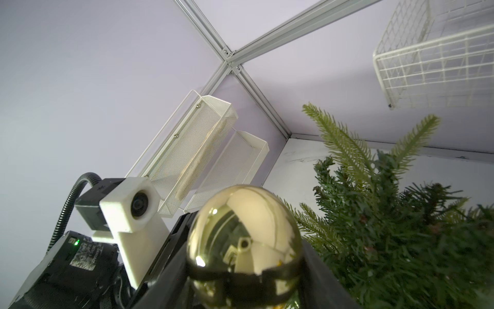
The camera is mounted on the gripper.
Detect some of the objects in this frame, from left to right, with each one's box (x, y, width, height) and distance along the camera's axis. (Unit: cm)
white wire basket: [139, 95, 99, 122]; 53.6 cm
white wire basket: [184, 131, 85, 81]; 64.9 cm

